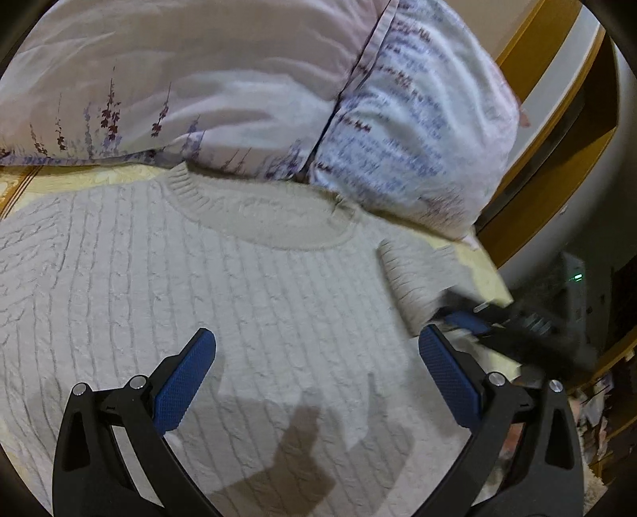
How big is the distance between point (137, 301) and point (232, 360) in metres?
0.072

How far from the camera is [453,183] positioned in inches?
12.75

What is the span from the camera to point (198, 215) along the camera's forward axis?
19.0cm

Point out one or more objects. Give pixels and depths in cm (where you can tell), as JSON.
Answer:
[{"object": "yellow sheet", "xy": [80, 181]}, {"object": "floral pillows", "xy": [223, 92], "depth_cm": 17.7}]

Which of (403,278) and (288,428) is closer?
(288,428)

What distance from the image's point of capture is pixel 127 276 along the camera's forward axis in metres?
0.128

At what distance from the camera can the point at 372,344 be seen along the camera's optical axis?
195 mm

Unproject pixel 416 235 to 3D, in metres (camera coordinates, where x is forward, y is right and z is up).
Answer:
(0.364, 0.154, 0.036)

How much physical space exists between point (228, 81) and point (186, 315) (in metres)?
0.202

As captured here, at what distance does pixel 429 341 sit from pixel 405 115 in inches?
10.40

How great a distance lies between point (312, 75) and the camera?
20.9 cm

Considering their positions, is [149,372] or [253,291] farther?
[253,291]

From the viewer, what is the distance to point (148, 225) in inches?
6.24

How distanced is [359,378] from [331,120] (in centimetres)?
28.7

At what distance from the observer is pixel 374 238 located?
0.296 m

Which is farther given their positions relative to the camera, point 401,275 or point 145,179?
point 401,275

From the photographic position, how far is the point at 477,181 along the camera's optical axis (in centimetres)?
33.9

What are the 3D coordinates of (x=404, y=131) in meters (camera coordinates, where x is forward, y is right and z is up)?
(0.259, 0.106, 0.155)
